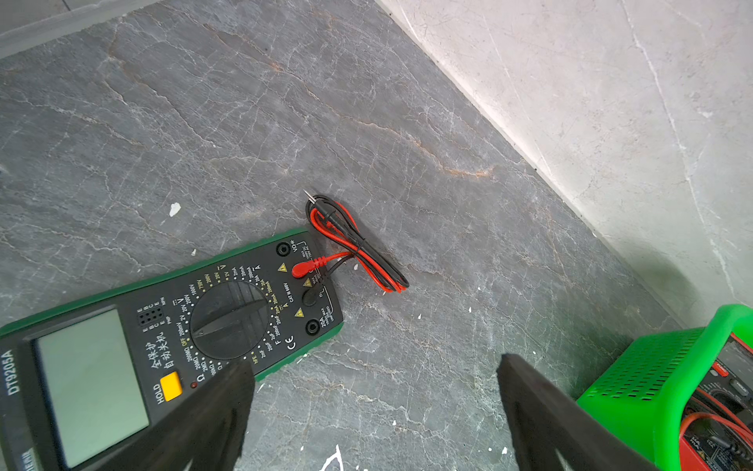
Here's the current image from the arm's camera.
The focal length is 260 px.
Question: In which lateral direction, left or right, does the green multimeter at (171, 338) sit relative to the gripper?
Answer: left

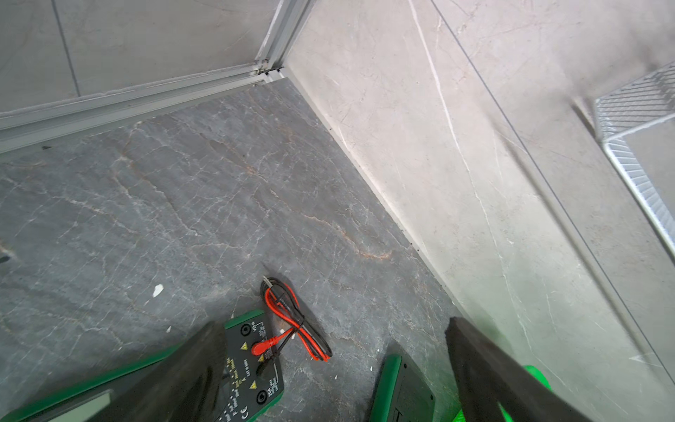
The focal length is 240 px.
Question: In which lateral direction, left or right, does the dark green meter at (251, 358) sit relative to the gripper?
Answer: left

